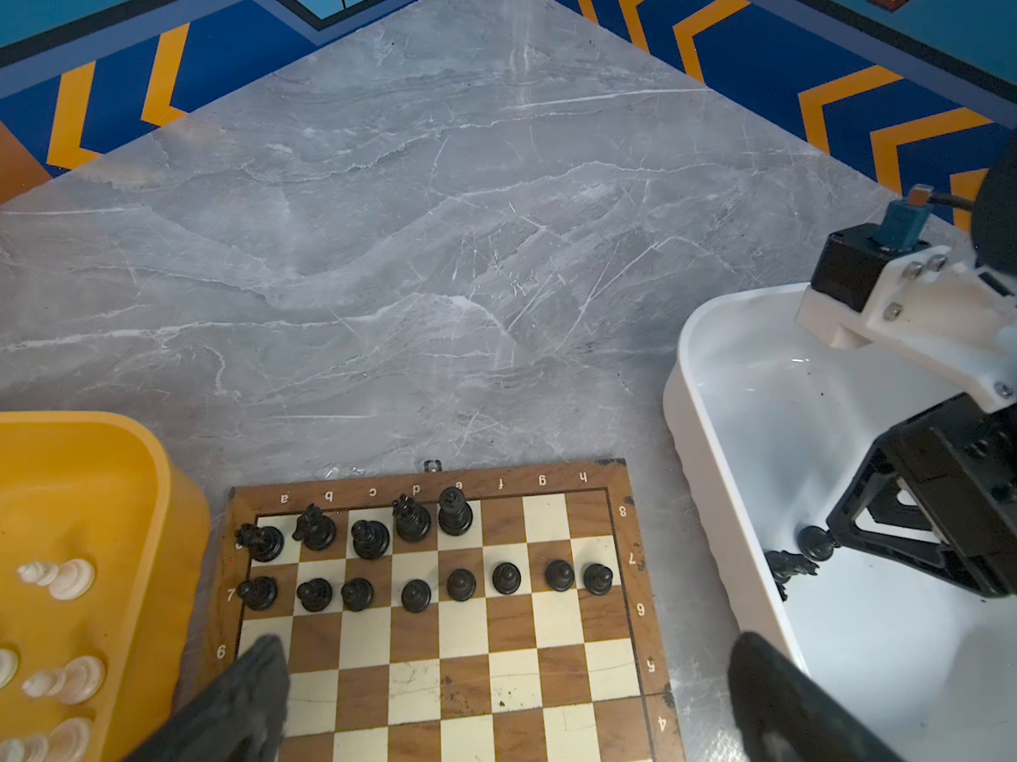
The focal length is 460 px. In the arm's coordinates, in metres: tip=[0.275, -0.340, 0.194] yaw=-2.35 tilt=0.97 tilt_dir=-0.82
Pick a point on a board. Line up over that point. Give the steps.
Board: pixel (461, 705)
Going straight down, the gripper lands at: (490, 668)
Offset right in the image: about -0.014 m
Offset up in the image: about -0.015 m
Image right, in the arm's axes = (cos(yaw), sin(yaw)) = (cos(-2.35), sin(-2.35)) = (-0.703, -0.711)
Image up, in the arm's axes = (-sin(yaw), cos(yaw)) = (0.711, -0.703)
Move = offset right * image right + offset up * image up = -0.014 * (-0.703, -0.711) + (-0.015) * (0.711, -0.703) = (-0.001, 0.020) m
Goal = tip + move = (0.275, -0.340) + (-0.001, 0.020) = (0.274, -0.320) m
Distance to move = sqrt((-0.001)^2 + 0.020^2) = 0.02002 m
Already lined up (within 0.02 m)? 0.02002 >= 0.02, so no
